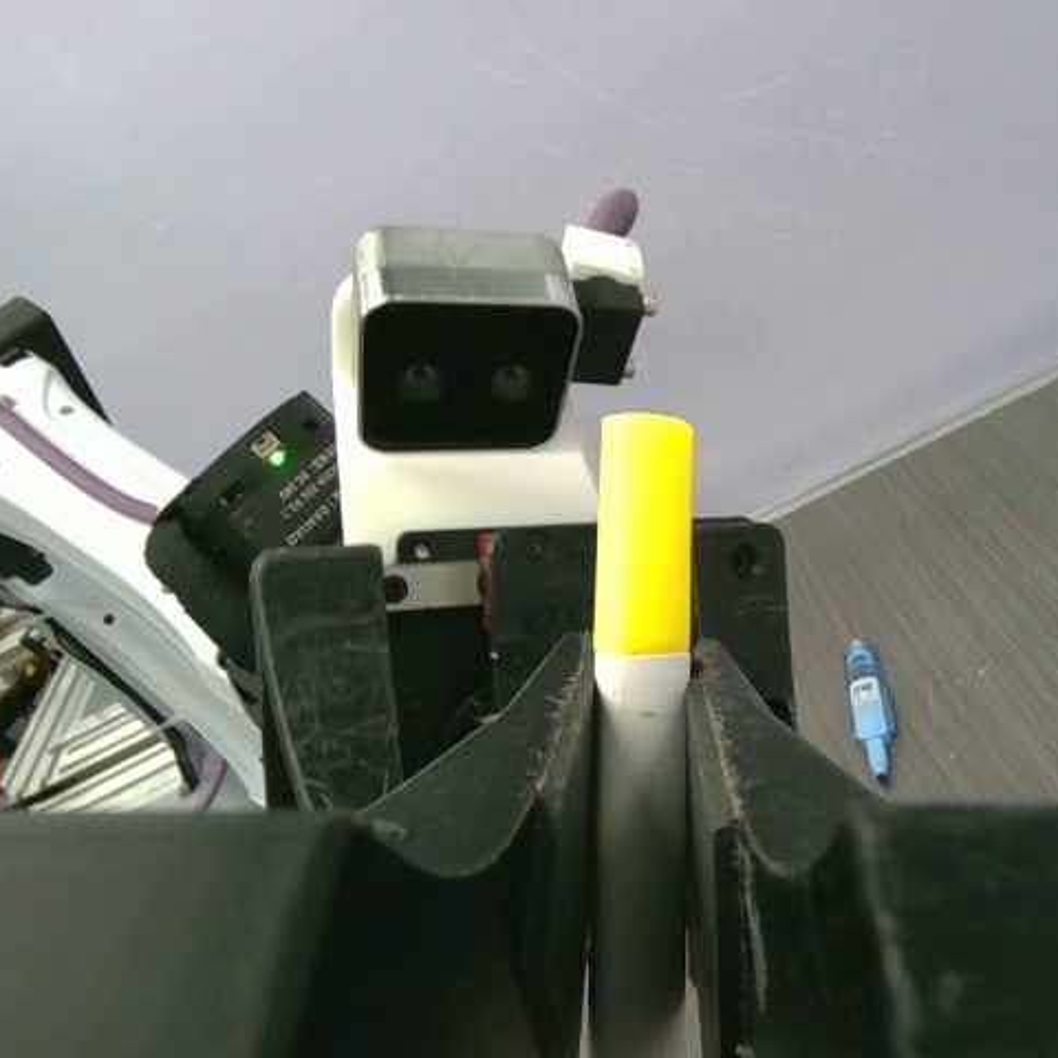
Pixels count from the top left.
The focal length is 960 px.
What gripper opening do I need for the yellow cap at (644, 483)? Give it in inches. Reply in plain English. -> For the yellow cap at (644, 483), the width is 0.5in.
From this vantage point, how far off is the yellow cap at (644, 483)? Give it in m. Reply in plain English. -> The camera is separated from the yellow cap at (644, 483) by 0.121m.
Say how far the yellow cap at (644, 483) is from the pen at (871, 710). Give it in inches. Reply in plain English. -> Between the yellow cap at (644, 483) and the pen at (871, 710), the distance is 20.1in.
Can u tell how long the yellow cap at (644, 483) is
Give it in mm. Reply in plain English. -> Along its longest axis, the yellow cap at (644, 483) measures 30mm.
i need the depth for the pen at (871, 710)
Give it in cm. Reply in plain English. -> From the lens, the pen at (871, 710) is about 59.9cm away.
